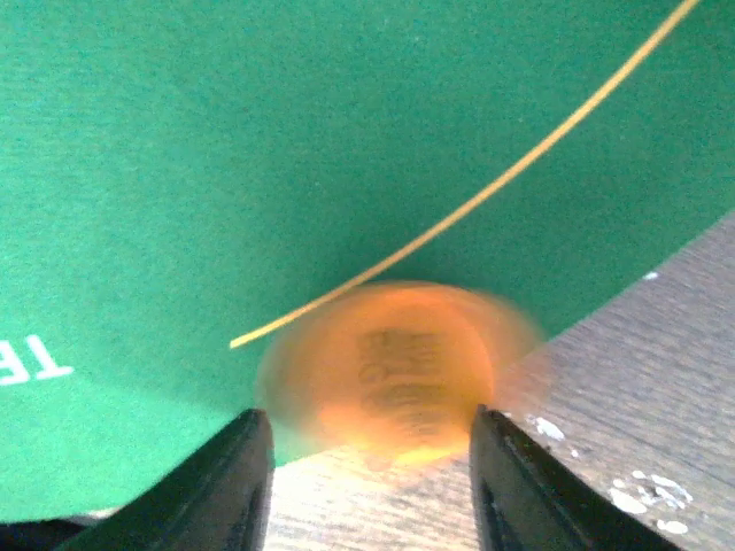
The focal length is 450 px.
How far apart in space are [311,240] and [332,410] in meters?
0.037

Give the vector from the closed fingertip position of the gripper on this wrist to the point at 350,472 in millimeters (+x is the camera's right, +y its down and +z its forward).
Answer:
(-5, 17, 20)

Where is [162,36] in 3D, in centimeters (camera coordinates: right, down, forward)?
(-3.2, -3.7, 6.9)

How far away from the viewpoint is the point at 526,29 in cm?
7.1

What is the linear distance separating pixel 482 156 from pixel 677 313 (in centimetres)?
5.9

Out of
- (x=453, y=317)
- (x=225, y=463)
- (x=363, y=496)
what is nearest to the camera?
(x=225, y=463)

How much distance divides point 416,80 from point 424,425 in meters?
0.068

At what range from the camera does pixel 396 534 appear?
12.7 centimetres

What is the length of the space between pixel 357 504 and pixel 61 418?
0.250 feet

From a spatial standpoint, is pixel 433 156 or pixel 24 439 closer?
pixel 433 156

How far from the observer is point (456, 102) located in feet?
0.246

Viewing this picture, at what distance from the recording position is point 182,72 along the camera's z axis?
7.2cm

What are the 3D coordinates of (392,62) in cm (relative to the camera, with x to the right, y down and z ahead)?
(0.4, -3.4, 7.2)

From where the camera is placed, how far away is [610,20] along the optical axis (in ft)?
0.231

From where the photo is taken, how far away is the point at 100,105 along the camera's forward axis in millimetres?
73

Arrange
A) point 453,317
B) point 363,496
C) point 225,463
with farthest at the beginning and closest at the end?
point 363,496 > point 453,317 > point 225,463

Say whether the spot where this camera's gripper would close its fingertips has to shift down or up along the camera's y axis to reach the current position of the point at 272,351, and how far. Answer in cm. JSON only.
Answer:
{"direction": "up", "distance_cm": 1.8}

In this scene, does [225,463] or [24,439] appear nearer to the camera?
[225,463]

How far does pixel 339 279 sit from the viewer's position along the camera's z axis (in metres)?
0.089

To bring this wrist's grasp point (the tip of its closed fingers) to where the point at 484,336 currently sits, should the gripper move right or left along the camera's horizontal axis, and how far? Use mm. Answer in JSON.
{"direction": "right", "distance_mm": 23}

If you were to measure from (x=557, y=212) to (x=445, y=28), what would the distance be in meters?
0.039

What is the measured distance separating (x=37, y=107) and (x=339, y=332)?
0.065 metres

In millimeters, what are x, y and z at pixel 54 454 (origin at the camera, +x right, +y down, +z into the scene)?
(-75, 43, 107)

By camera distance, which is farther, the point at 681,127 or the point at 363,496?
the point at 363,496

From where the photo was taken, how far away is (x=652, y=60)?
0.240 feet

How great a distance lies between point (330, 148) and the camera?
0.078 meters

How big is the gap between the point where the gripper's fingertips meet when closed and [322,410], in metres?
0.012
